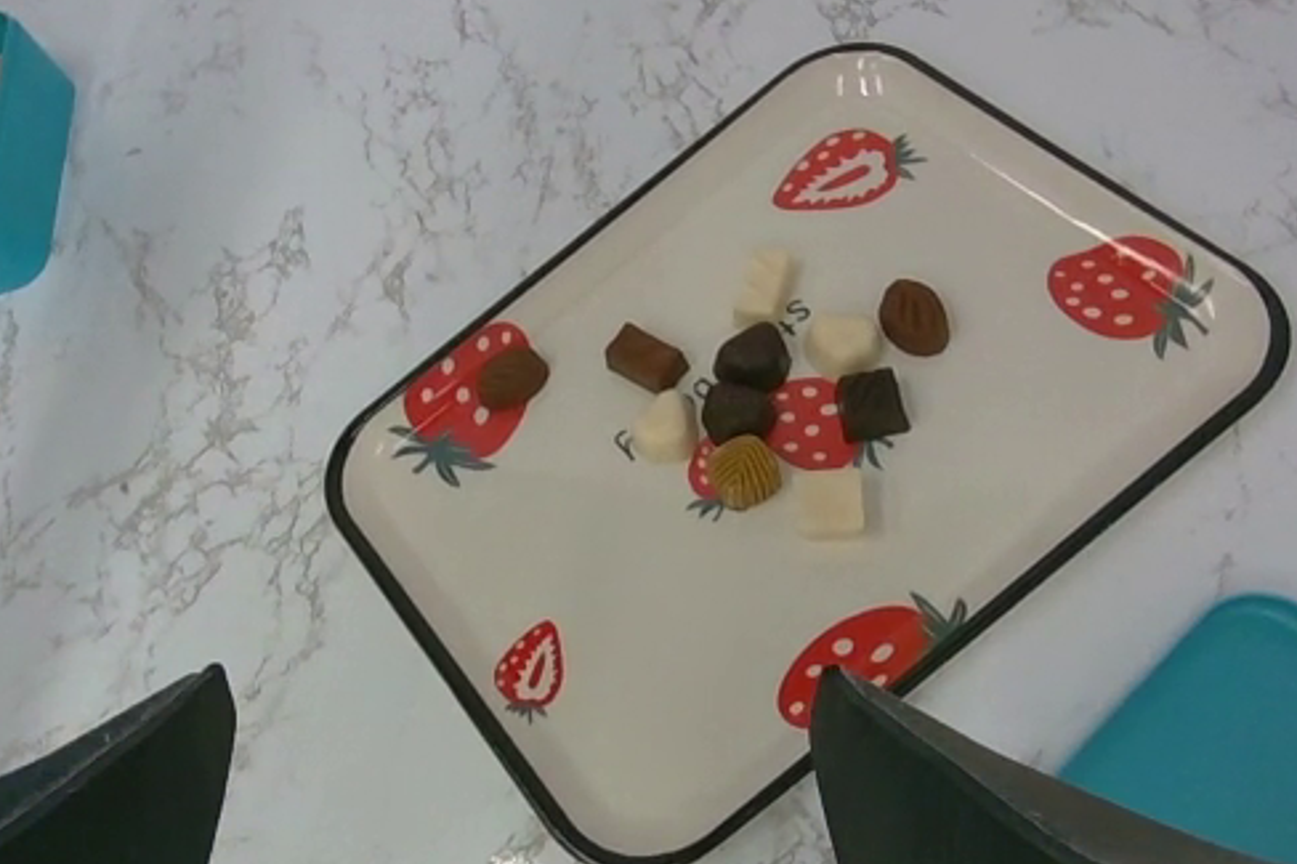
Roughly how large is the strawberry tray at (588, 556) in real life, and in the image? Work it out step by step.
Real size ≈ 35.4 cm
Edge pixels: (457, 695), (1100, 176)
Apparent size = √((1100 − 457)² + (695 − 176)²) = 826 px
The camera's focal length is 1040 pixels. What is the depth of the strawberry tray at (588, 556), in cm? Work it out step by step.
Distance from the camera = focal length × real size ÷ apparent size = 1040 × 35.4 ÷ 826 = 44.6 cm
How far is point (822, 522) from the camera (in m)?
0.420
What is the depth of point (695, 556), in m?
0.445
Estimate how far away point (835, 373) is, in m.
0.451
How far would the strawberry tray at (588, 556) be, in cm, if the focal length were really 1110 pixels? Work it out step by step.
Distance from the camera = focal length × real size ÷ apparent size = 1110 × 35.4 ÷ 826 = 47.6 cm
